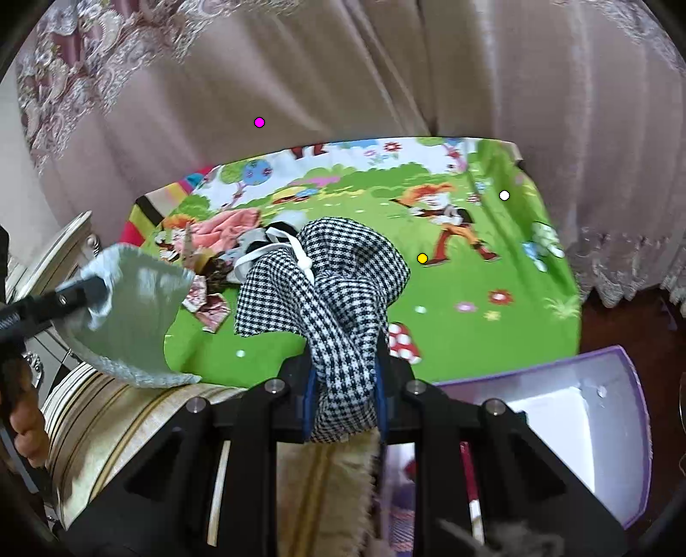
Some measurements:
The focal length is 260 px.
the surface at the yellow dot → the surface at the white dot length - 21.1 centimetres
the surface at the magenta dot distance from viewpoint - 60.5 centimetres
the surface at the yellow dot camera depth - 36.7 centimetres
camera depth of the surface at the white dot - 40.1 centimetres
